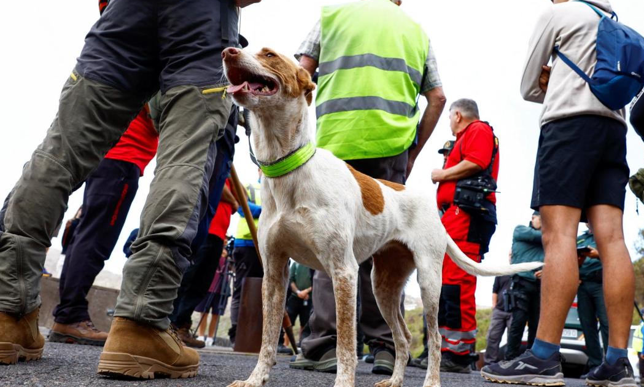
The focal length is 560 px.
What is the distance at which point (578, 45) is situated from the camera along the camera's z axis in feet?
12.5

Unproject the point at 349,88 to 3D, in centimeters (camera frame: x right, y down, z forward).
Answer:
(19, -73, 384)

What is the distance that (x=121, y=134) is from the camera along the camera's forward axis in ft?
9.51

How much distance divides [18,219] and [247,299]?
3.46 m

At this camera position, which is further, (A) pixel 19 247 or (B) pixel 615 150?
(B) pixel 615 150

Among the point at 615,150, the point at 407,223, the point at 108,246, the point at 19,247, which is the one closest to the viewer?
the point at 19,247

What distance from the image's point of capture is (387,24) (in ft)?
12.9

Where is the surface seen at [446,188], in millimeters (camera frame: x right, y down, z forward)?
(1221, -51, 5401)

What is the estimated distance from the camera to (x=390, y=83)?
3864mm

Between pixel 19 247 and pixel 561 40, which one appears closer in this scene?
pixel 19 247

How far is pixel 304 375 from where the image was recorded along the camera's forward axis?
11.2 feet

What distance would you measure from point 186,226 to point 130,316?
0.44m

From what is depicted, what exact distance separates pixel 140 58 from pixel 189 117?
435 millimetres

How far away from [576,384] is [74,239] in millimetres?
4052

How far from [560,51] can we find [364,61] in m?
1.40

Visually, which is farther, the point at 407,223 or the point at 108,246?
the point at 108,246

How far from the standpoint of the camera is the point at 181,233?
248 centimetres

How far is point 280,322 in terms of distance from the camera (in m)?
2.57

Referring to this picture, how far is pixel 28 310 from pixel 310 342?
5.97 ft

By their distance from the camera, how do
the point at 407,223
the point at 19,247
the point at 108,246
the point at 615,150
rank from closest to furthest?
the point at 19,247, the point at 407,223, the point at 615,150, the point at 108,246

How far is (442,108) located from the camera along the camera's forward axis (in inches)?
167

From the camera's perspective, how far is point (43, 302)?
305 inches

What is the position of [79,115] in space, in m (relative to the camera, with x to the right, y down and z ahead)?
(-1.15, -0.37, 2.68)
